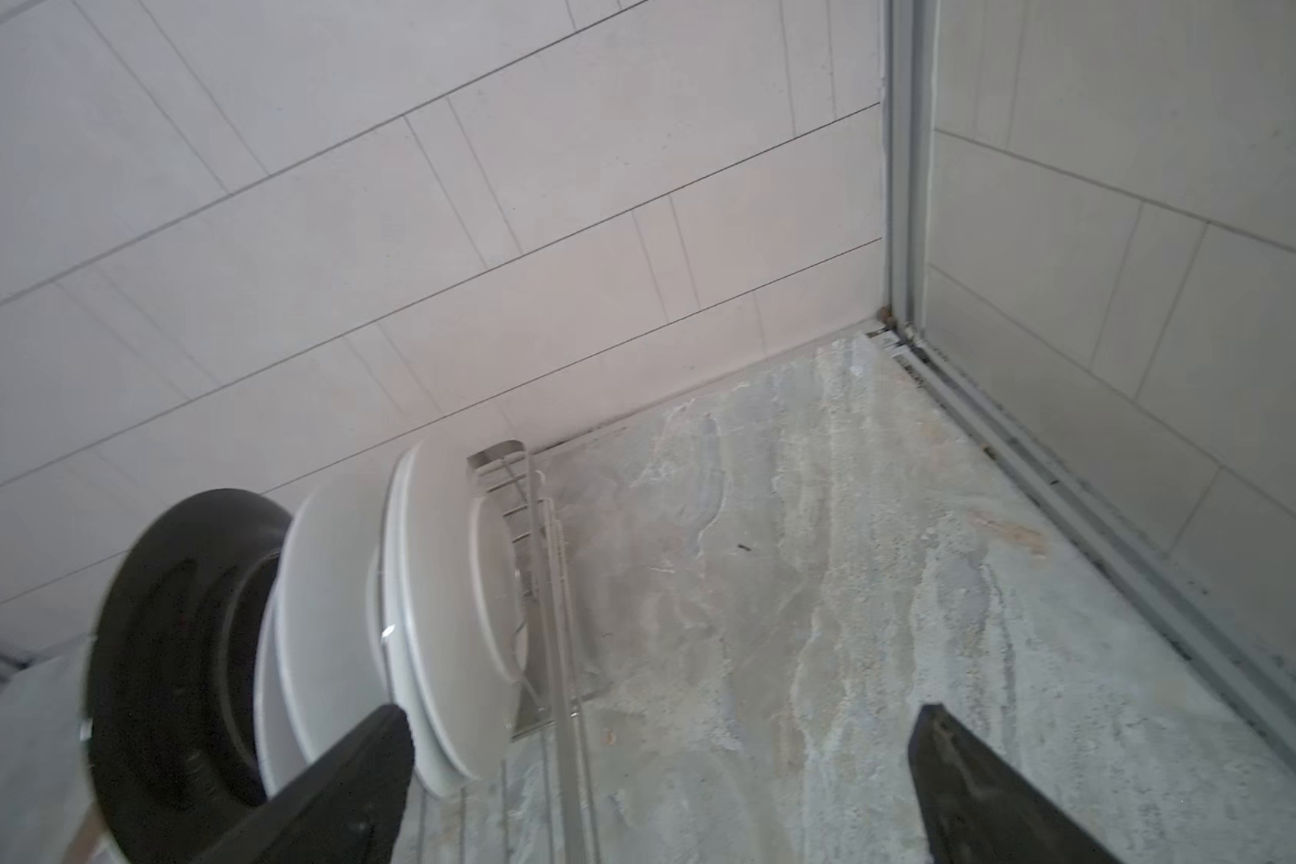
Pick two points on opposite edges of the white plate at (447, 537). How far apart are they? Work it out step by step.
True size ≈ 17.9 cm
Edge pixels: (419, 444), (502, 758)
Apparent size = sqrt((502 - 419)^2 + (758 - 444)^2) = 325 px
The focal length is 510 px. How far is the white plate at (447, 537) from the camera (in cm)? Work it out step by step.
Distance from the camera = focal length * true size / apparent size = 510 * 17.9 / 325 = 28.1 cm
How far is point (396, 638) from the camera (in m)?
0.241
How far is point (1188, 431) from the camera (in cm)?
32.3
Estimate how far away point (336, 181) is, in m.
0.432
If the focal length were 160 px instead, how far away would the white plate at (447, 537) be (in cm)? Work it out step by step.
Distance from the camera = focal length * true size / apparent size = 160 * 17.9 / 325 = 8.8 cm
